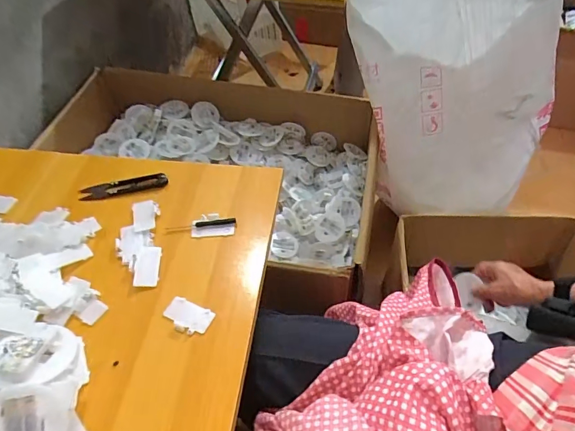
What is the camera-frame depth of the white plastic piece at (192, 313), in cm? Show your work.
Edges: (166, 307), (209, 326)
Actual span parallel to the image plane ≈ 4.7 cm
Span in the image = sqrt((209 - 166)^2 + (326 - 307)^2) = 47 px
Focal length ≈ 400 px
Distance from the camera = focal length * actual span / span in the image = 400 * 4.7 / 47 = 40.0 cm
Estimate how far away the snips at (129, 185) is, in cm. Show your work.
Edges: (80, 196), (168, 179)
Actual span parallel to the image plane ≈ 11.0 cm
Span in the image = sqrt((168 - 80)^2 + (196 - 179)^2) = 90 px
Distance from the camera = focal length * actual span / span in the image = 400 * 11.0 / 90 = 48.9 cm
